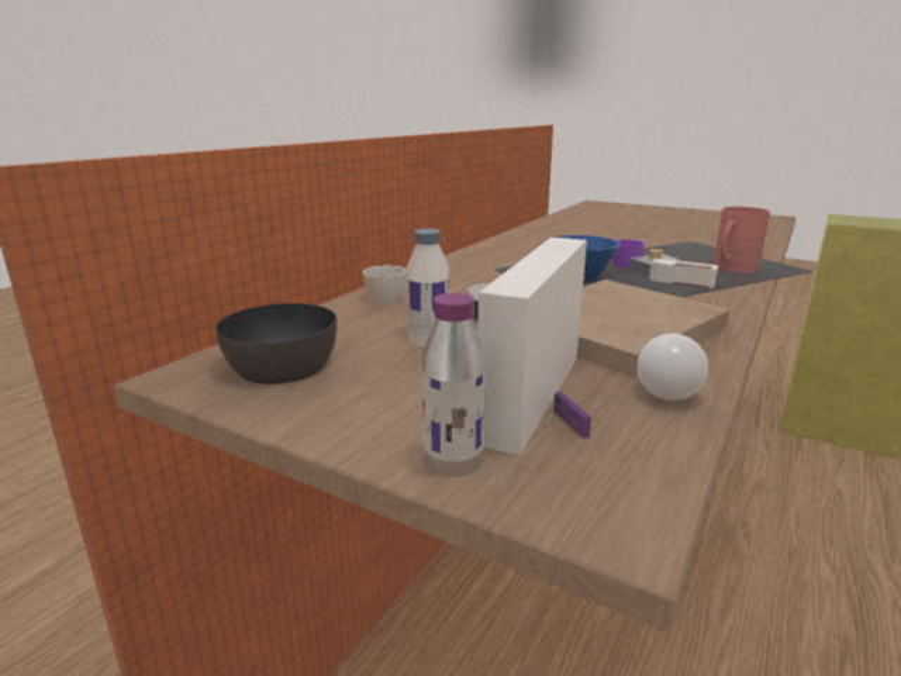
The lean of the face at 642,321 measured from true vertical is 90 deg.
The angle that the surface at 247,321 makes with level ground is 82 deg.
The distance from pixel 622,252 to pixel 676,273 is 5.0 inches.
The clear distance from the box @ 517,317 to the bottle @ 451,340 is 0.2 inches.
